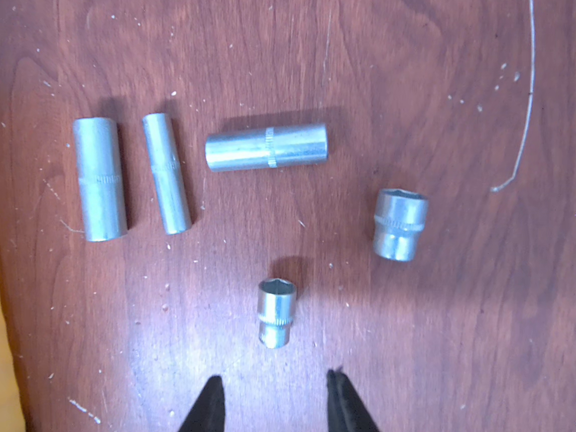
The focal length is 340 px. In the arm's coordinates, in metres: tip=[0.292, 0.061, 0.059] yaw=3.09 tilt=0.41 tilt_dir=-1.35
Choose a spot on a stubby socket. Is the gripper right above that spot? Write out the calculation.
Stubby socket: at (277, 313)
Spot straight below the gripper: (300, 324)
Offset right in the picture: about -0.008 m
Offset up in the picture: about 0.010 m
Picture right, in the arm's axes = (cos(yaw), sin(yaw)) = (cos(3.09), sin(3.09)) = (-0.999, 0.052)
Picture up, in the arm's axes = (-sin(yaw), cos(yaw)) = (-0.052, -0.999)
Move = offset right * picture right + offset up * picture up = -0.008 * (-0.999, 0.052) + 0.010 * (-0.052, -0.999) = (0.007, -0.010) m
Target = tip + move = (0.292, 0.061) + (0.007, -0.010) = (0.299, 0.051) m
Length of the move = sqrt(0.007^2 + (-0.010)^2) = 0.012 m
Lined up (within 0.02 m)? 0.012 < 0.02, so yes
